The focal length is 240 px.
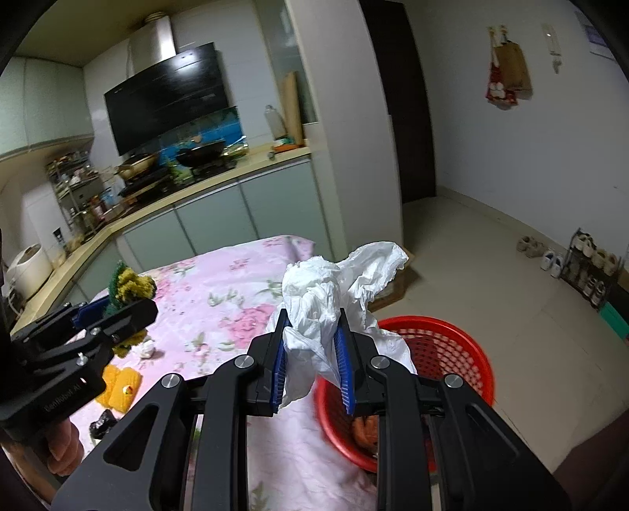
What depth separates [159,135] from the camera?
1.203 meters

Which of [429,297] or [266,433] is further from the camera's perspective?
[429,297]

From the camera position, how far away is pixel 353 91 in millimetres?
801

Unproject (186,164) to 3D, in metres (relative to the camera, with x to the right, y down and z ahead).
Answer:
(-0.717, -0.538, 1.178)

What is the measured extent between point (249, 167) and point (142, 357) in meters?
0.996

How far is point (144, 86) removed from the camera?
38.62 inches

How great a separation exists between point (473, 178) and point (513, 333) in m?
1.436

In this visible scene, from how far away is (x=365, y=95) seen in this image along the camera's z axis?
32.23 inches

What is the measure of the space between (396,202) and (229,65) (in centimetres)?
142.9

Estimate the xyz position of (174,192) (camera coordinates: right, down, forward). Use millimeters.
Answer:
(-724, -343, 1090)

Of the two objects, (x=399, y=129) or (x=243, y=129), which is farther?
(x=399, y=129)

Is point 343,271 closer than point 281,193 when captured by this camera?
Yes

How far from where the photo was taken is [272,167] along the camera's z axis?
1.132 metres

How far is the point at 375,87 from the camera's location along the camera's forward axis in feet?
2.651

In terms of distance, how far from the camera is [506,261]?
117.7 centimetres

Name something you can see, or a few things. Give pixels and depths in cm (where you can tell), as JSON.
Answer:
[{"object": "crumpled white tissue", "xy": [319, 291], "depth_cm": 10.2}, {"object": "small white wad", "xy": [148, 348], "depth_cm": 30.4}, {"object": "small black scrap", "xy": [103, 427]}]

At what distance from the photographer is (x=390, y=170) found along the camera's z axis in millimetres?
1013

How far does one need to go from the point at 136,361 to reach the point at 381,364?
1.387 ft
